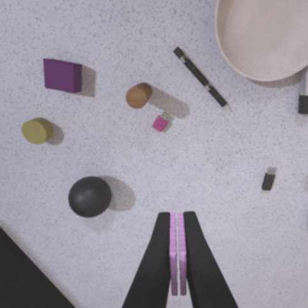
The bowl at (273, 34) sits 0.270 m from the camera.
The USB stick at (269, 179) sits 0.348 m from the camera.
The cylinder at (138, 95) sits 0.253 m from the camera.
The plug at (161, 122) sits 0.325 m from the camera.
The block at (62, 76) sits 0.297 m from the camera.
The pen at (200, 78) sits 0.295 m from the camera.
